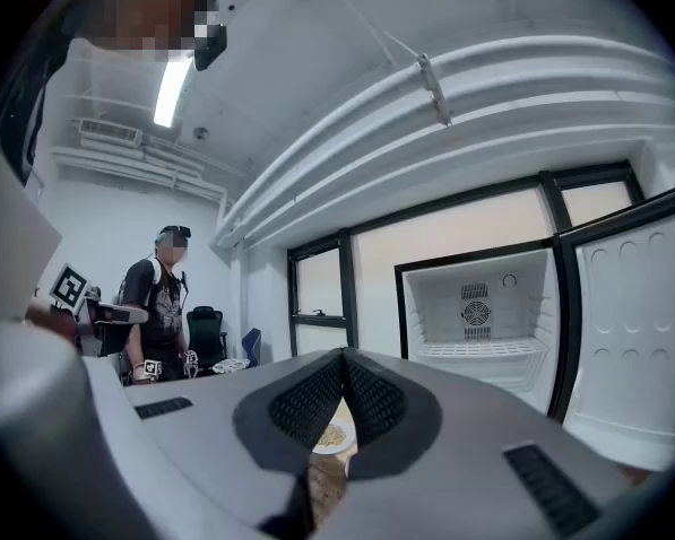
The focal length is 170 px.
[request] Quick one: point (x=224, y=260) or point (x=431, y=205), which is farther out from the camera?
[reply] Point (x=224, y=260)
[request] How far apart, point to point, are point (x=431, y=205) and point (x=378, y=199)? A rough figure will do.
[reply] 407 millimeters
[request] How far back from the lens is point (x=378, y=199)? A rough figure will do.
[reply] 1113 millimeters
[request] Of point (x=276, y=125) and point (x=468, y=170), which is a longer way from the camera?
[reply] Point (x=276, y=125)
[request] Would you say point (x=223, y=227) or point (x=479, y=196) is farther from the camera?
[reply] Point (x=223, y=227)
[request] Point (x=223, y=227) is how far from point (x=479, y=196)? A rough figure will do.
[reply] 2428 millimeters
[request] What distance separates point (x=224, y=260) from point (x=468, y=170)? A rough figure will do.
[reply] 2997 millimeters
